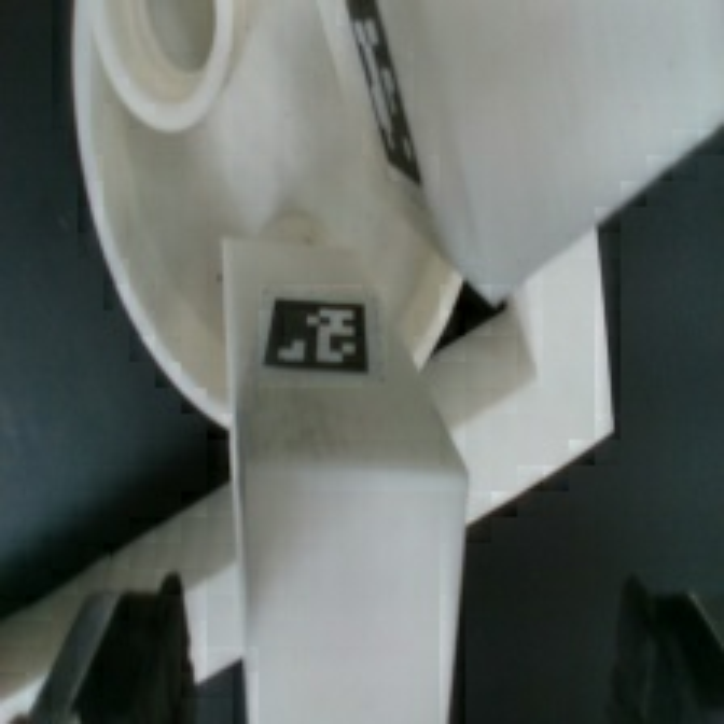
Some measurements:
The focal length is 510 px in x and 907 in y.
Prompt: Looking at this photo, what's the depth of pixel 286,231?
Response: Estimated at 6.0 inches.

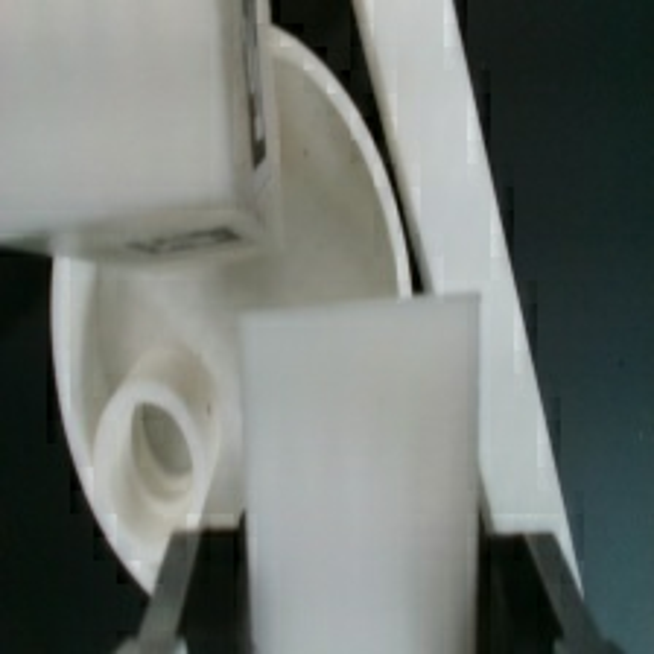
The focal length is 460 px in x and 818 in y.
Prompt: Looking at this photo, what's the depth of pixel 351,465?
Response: Estimated at 3.0 inches.

